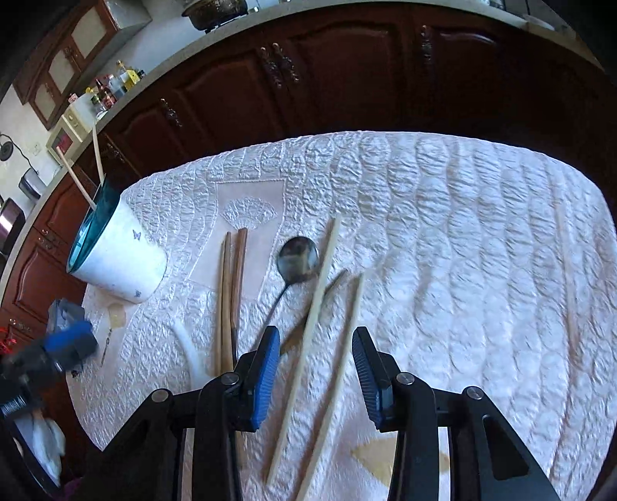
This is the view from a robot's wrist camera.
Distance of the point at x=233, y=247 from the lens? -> Around 0.250 meters.
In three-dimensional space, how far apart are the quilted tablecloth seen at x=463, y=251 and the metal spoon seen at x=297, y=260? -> Estimated: 0.143 meters.
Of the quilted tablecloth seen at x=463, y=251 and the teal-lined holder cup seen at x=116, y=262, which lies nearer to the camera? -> Should be the quilted tablecloth.
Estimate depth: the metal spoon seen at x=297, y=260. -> The metal spoon seen at x=297, y=260 sits about 0.201 meters away.
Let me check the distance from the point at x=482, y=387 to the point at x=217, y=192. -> Looks like 0.338 meters.
